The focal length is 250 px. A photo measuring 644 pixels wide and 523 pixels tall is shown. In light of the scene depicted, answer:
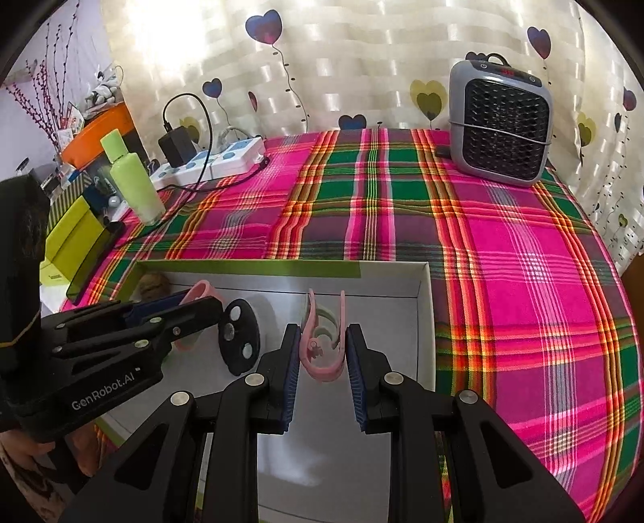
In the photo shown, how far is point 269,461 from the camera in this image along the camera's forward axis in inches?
4.14

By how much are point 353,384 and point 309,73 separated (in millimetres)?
426

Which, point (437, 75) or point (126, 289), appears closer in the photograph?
point (126, 289)

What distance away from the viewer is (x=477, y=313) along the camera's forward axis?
136mm

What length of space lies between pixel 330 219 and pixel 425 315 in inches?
5.01

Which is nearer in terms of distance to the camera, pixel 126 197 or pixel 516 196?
pixel 516 196

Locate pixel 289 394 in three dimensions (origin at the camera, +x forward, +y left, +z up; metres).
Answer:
(0.078, 0.011, -0.043)

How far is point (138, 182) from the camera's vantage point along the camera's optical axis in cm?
25.3

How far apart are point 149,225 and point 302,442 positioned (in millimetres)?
346

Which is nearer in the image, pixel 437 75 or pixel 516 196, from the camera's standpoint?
pixel 516 196

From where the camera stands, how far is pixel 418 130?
12.50 inches

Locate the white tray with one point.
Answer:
(424, 321)

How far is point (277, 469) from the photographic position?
102 millimetres

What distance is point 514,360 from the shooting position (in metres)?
0.109

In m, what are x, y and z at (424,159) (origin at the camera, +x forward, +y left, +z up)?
(0.262, -0.126, 0.135)

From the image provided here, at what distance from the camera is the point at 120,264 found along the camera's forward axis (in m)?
0.258

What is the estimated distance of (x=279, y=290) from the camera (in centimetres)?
16.9

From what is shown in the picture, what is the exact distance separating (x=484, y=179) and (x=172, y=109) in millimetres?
597
